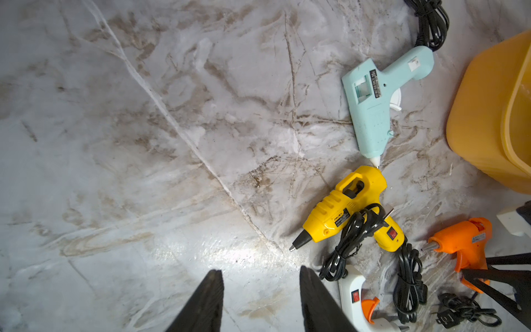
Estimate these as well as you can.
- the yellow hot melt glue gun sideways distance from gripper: Right 11.3 centimetres
